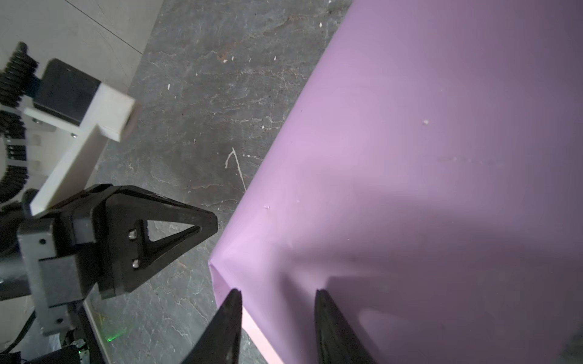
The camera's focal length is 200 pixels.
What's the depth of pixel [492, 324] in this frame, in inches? 2.6 in
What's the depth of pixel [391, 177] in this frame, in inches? 3.4 in
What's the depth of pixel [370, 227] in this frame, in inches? 3.5 in
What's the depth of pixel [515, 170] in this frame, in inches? 2.7 in
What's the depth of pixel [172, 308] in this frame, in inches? 10.0 in
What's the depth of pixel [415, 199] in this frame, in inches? 3.2 in
